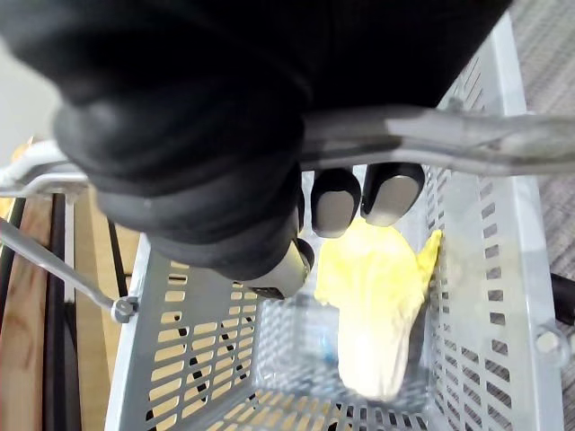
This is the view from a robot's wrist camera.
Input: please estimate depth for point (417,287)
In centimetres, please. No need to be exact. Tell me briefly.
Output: Relative to the camera, point (417,287) sits at a depth of 26 centimetres.
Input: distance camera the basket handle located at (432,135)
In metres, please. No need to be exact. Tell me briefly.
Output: The basket handle located at (432,135) sits 0.07 metres from the camera.
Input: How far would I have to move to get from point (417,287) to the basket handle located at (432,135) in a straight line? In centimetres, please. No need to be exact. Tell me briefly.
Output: The distance from point (417,287) to the basket handle located at (432,135) is 23 centimetres.
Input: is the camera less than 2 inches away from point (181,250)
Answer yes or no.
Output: No.
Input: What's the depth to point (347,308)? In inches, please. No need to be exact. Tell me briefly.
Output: The depth of point (347,308) is 11 inches.
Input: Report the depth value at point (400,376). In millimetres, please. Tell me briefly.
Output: In camera coordinates, point (400,376) has a depth of 259 millimetres.
